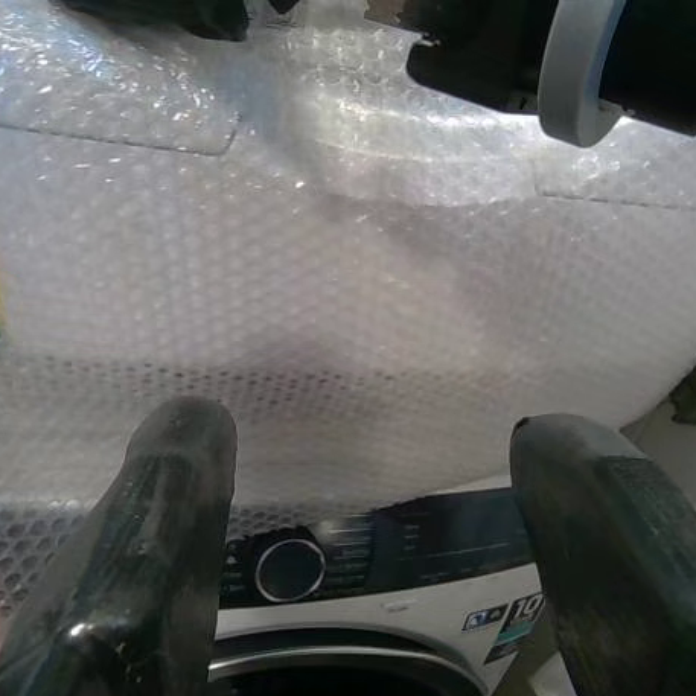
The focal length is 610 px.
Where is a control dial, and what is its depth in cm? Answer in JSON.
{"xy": [290, 570], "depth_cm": 41.9}
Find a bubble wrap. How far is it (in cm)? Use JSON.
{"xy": [312, 242], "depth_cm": 26.3}
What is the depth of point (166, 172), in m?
0.234
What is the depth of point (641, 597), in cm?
6.2
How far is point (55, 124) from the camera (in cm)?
21.7
